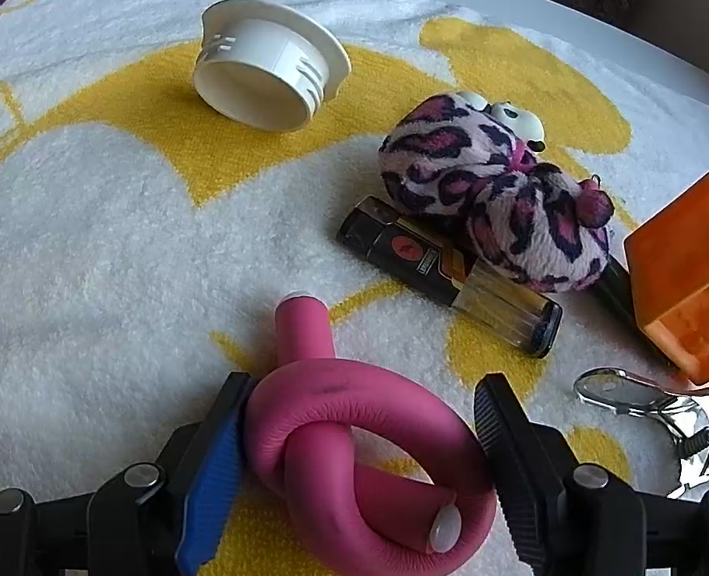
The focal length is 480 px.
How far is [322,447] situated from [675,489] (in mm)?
134

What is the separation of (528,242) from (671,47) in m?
0.832

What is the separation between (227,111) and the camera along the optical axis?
18.3 cm

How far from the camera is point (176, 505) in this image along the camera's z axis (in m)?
0.072

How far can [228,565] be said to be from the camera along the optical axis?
10.1cm

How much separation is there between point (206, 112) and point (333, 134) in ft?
0.183

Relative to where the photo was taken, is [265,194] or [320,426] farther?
[265,194]

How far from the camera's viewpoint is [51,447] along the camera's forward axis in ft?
0.340

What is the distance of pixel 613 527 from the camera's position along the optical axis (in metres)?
0.062

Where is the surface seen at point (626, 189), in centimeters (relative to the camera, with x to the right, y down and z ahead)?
(15.3, -5.4, 23.4)

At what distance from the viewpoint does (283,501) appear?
0.371ft

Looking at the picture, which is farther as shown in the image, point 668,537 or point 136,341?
point 136,341

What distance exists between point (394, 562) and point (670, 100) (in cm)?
44.2

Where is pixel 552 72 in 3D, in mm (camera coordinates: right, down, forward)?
(143, -154, 299)

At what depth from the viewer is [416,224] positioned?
0.535 ft

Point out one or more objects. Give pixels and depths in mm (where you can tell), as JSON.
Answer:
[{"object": "knotted pink foam curler", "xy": [361, 443]}, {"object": "metal clamp", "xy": [684, 416], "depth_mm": 145}]

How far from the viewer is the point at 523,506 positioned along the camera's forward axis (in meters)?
0.079

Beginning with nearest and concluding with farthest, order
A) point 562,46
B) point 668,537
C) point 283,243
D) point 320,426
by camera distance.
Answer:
point 668,537, point 320,426, point 283,243, point 562,46
